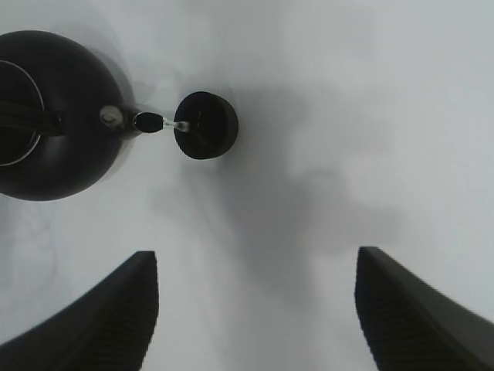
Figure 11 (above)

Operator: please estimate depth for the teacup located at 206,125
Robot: 30.0 cm
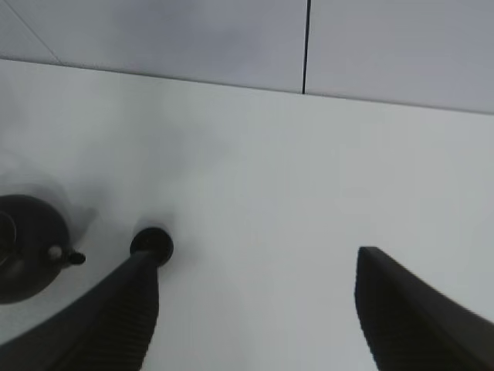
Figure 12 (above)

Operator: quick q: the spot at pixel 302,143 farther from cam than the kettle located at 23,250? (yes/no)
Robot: yes
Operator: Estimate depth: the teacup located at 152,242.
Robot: 48.1 cm
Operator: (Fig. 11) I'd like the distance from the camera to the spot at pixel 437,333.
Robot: 7.3 cm
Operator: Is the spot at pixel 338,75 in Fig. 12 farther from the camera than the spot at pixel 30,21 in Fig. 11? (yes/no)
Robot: yes
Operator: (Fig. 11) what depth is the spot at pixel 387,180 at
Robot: 25.8 cm
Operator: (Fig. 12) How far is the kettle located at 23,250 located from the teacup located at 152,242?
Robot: 13.7 cm
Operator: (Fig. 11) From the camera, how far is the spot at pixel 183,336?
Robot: 34.1 cm
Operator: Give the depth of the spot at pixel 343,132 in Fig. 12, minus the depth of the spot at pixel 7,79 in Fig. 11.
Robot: 28.3 cm
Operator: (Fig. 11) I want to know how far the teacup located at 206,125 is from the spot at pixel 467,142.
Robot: 17.8 cm
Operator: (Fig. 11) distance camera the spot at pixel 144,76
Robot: 34.5 cm
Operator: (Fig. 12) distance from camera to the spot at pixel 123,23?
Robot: 46.8 cm
